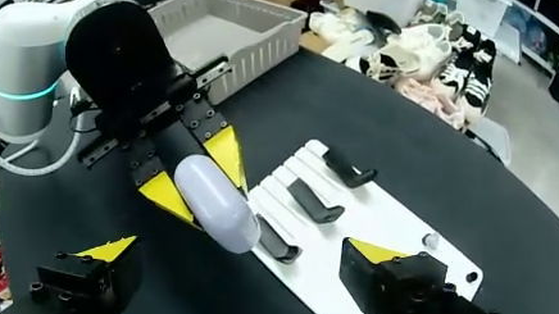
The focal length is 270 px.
Q1. Whats the length of the case
Answer in a sentence.
A1. The maximum extent of the case is roughly 54mm.

Q2. depth of the case
Answer in a sentence.
A2. The distance from the camera to the case comes out to 116mm.

Q3. To pick up the case, how wide is it across? Answer in a sentence.
A3. The true width of the case is 24mm.

